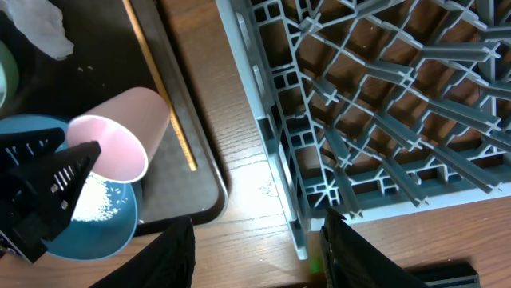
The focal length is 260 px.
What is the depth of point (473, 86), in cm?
26.2
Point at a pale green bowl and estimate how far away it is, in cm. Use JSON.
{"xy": [13, 76], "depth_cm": 28.7}
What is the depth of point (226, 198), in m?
0.333
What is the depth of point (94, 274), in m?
0.424
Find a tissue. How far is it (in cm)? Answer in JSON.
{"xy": [34, 15], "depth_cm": 27.5}
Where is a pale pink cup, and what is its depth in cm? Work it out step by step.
Pixel: (124, 123)
Edge pixels: (105, 102), (144, 174)
Span in pixels = √((144 - 105)² + (174 - 102)²) = 82 px
Physical span ≈ 7.5 cm
Depth = focal length × physical span / span in pixels = 260 × 7.5 / 82 = 23.8 cm
